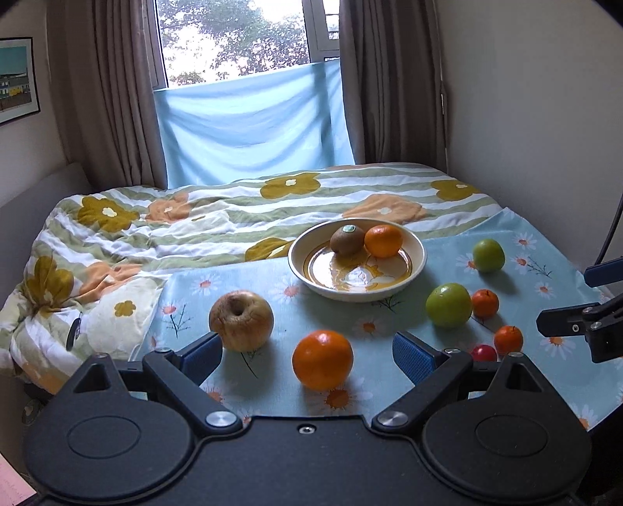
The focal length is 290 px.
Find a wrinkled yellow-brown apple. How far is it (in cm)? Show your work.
Location: (240, 320)
Opposite edges: (222, 296), (263, 345)
Size in pixels = sqrt((263 - 222)^2 + (345 - 296)^2) = 64 px
Actual size: about 7.1 cm
Distance = focal length * actual size / size in pixels = 290 * 7.1 / 64 = 32.2 cm
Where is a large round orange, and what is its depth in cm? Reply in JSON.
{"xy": [322, 359], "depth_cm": 25.6}
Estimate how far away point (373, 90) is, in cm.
131.3
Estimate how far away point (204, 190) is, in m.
1.247
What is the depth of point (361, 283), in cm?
39.4
